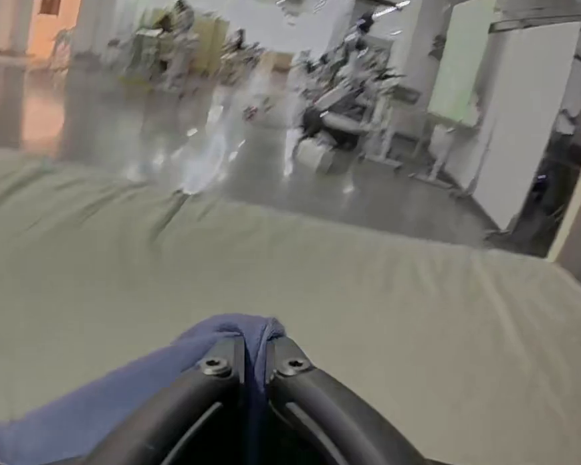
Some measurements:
Q1. quick q: the spot at 420,232 under 200 centimeters from the cam?
A1. No.

Q2. How much distance separates the camera from the spot at 488,362?
A2. 66 centimeters.

Q3. Give the depth of the spot at 61,103 relative to the camera.
A3. 333 centimeters.

Q4. quick check: the spot at 297,3 or the spot at 317,271 closer to cam?
A4. The spot at 317,271.

Q5. How far off is the spot at 317,271 from the spot at 326,200?
A5. 189 centimeters.

Q6. Out of the spot at 326,200 and the spot at 23,28, which one is the farther away?
A6. The spot at 23,28.

